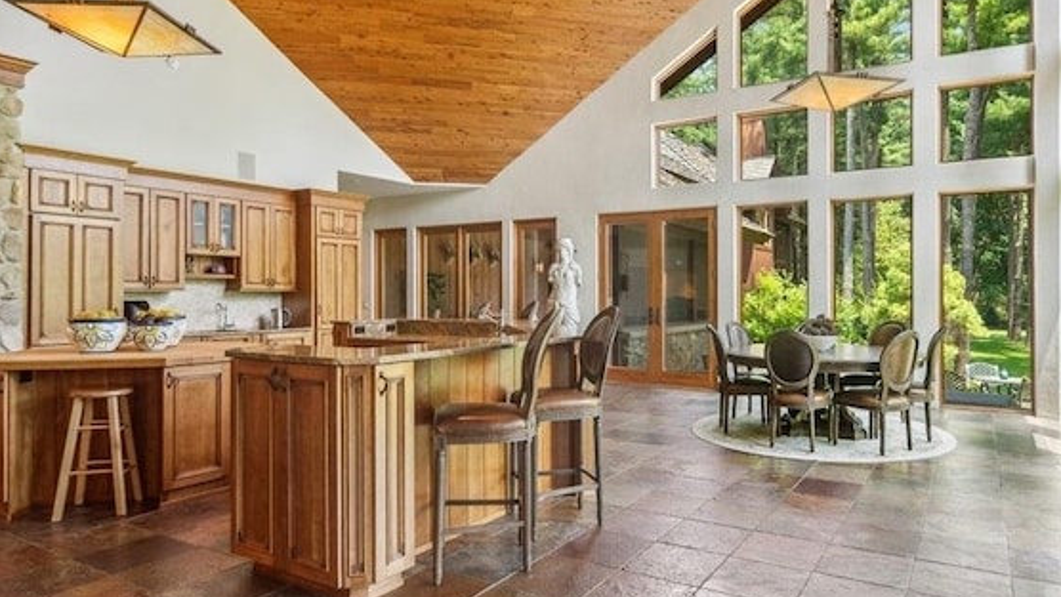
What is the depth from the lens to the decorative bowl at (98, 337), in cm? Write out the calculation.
Edges: (70, 332), (127, 329)
Physical span parallel to the image plane ≈ 33.9 cm
Span in pixels = √((127 − 70)² + (332 − 329)²) = 57 px
Focal length ≈ 640 px
Depth = focal length × physical span / span in pixels = 640 × 33.9 / 57 = 380.6 cm
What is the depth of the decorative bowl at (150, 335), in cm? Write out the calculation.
Edges: (129, 339), (171, 335)
Physical span parallel to the image plane ≈ 25.2 cm
Span in pixels = √((171 − 129)² + (339 − 335)²) = 42 px
Depth = focal length × physical span / span in pixels = 640 × 25.2 / 42 = 384.0 cm
